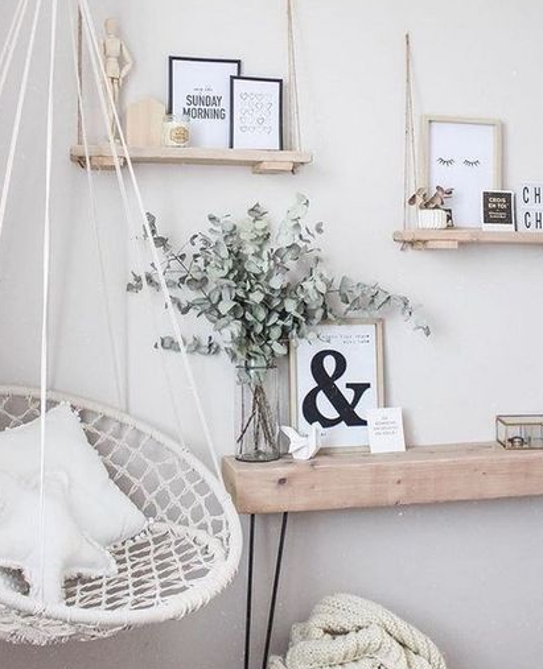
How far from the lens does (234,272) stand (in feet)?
7.38

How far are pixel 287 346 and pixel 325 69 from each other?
773 millimetres

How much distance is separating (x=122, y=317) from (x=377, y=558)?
39.1 inches

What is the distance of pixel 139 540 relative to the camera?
2.20m

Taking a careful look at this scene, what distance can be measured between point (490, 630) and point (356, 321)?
1.01m

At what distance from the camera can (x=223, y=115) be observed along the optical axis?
7.88ft

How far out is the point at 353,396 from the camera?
250 centimetres

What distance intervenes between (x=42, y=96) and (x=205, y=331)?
73 cm

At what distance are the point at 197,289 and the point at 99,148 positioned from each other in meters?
0.42

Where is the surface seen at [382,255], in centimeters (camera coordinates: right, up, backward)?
(31, 22, -255)

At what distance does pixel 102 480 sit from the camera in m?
2.16

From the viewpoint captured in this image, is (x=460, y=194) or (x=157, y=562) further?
(x=460, y=194)

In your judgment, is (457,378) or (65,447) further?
(457,378)

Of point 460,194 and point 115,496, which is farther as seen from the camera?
point 460,194

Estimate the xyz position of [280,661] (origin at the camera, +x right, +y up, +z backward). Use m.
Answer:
(0.02, -0.82, -2.26)

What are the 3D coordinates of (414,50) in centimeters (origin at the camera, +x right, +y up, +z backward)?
(40, 79, -256)

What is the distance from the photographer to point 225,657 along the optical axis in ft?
8.12

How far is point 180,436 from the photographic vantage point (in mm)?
2408

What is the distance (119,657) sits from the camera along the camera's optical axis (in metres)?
2.40

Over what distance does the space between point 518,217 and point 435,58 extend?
503 millimetres

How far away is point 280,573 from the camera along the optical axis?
2493 millimetres
